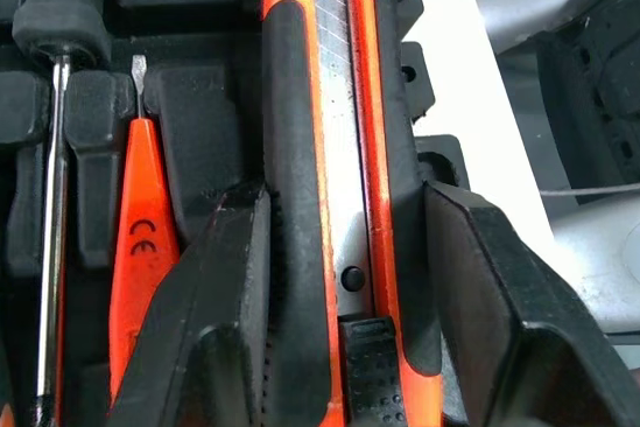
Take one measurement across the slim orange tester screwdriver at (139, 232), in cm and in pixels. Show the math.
True size ≈ 1.4 cm
Edge pixels: (117, 231), (177, 236)
Size in pixels = sqrt((177 - 117)^2 + (236 - 231)^2) = 60 px
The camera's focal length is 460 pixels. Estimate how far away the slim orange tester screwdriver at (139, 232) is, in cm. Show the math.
Depth = focal length * true size / size in pixels = 460 * 1.4 / 60 = 10.7 cm
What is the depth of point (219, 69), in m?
0.116
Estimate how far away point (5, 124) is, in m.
0.107
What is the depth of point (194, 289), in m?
0.067
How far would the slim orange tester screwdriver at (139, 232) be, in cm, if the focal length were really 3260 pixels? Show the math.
Depth = focal length * true size / size in pixels = 3260 * 1.4 / 60 = 76.1 cm
